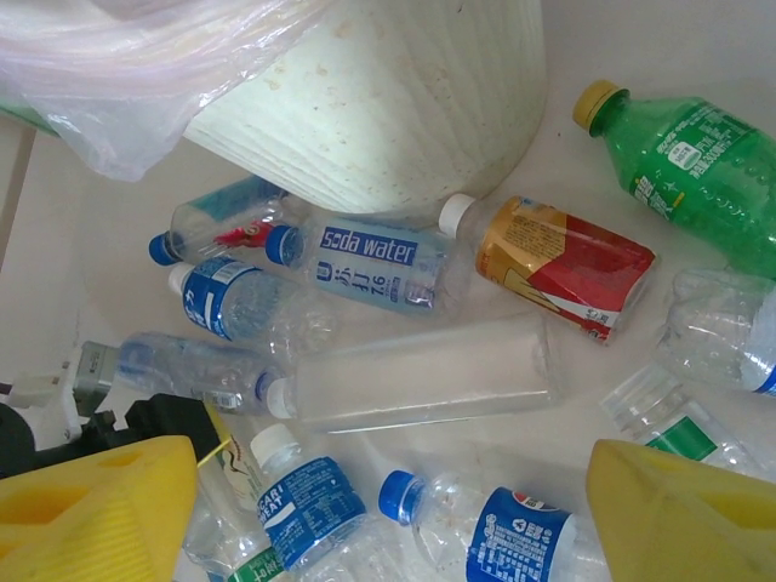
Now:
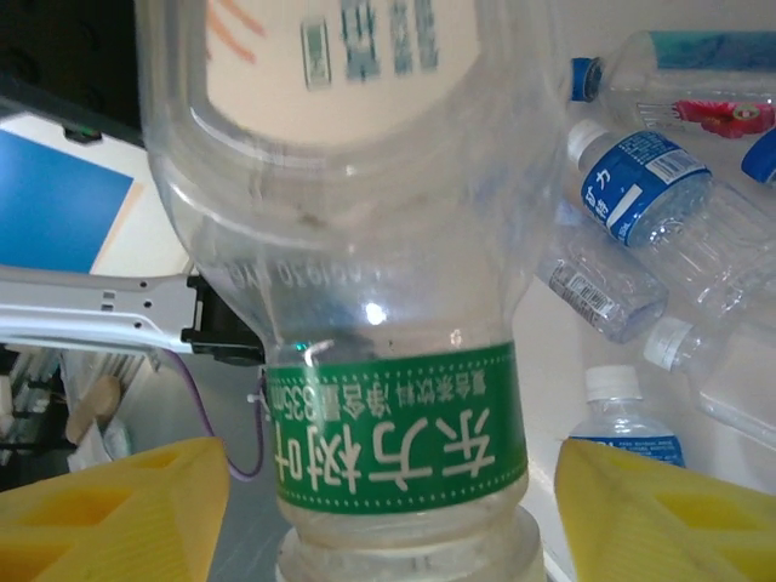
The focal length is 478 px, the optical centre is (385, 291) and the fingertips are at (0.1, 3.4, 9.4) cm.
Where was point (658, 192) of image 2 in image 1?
[224, 291]
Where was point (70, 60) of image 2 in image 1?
out of view
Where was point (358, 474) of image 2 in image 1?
out of view
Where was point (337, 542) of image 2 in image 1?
out of view
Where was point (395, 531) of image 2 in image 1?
out of view
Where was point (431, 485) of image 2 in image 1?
out of view
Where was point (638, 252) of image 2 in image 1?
[240, 343]
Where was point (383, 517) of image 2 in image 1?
out of view
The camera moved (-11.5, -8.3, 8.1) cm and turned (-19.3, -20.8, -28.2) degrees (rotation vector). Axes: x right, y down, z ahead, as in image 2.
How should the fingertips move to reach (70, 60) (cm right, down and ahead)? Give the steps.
In image 1: out of view, so can't triangulate
Estimated depth ≈ 10.4 cm
Right of the camera = (x - centre x) · depth / focal length = (70 - 385) · 10.4 / 478 = -6.9 cm
Down from the camera = (y - centre y) · depth / focal length = (60 - 291) · 10.4 / 478 = -5.0 cm
From the fingertips = (right, down, depth) - fingertips = (-6.9, -5.0, 10.4) - (0.1, 3.4, 9.4) = (-7.0, -8.4, 1.0) cm
Would the fingertips close on that exact spot? no
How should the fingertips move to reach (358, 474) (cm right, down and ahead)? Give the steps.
In image 1: out of view, so can't triangulate
Estimated depth ≈ 7.7 cm
Right of the camera = (x - centre x) · depth / focal length = (358 - 385) · 7.7 / 478 = -0.4 cm
Down from the camera = (y - centre y) · depth / focal length = (474 - 291) · 7.7 / 478 = 2.9 cm
From the fingertips = (right, down, depth) - fingertips = (-0.4, 2.9, 7.7) - (0.1, 3.4, 9.4) = (-0.5, -0.5, -1.7) cm
Would the fingertips close on that exact spot? maybe
